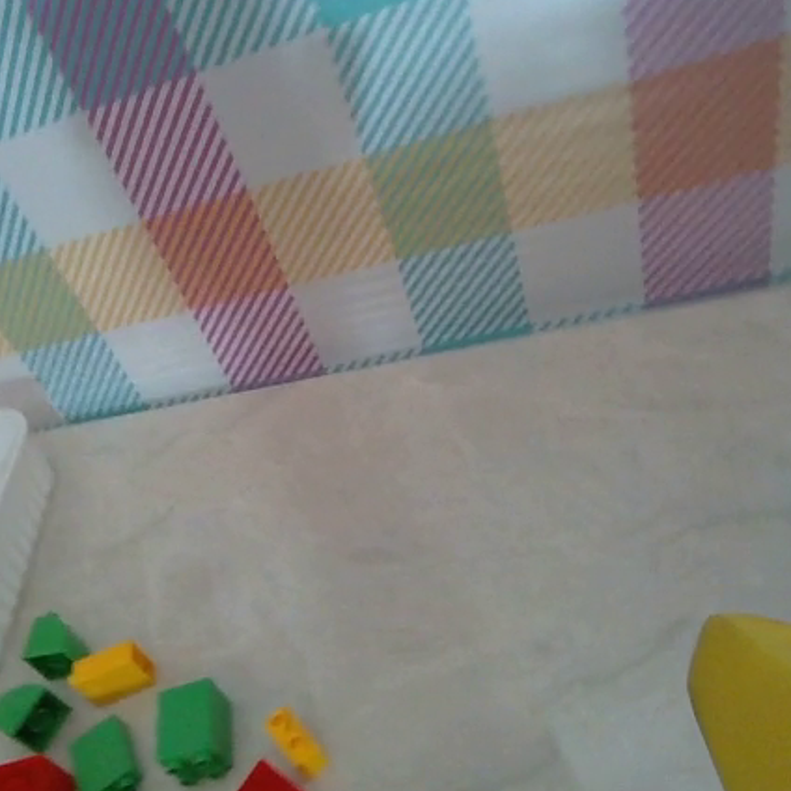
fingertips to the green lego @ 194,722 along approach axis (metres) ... 0.199
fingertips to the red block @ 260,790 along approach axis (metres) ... 0.163
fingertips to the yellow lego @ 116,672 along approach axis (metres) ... 0.242
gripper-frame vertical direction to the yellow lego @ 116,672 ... down
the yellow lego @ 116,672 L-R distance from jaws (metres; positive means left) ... 0.118
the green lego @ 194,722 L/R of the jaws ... left
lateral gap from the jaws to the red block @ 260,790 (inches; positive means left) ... 1.1
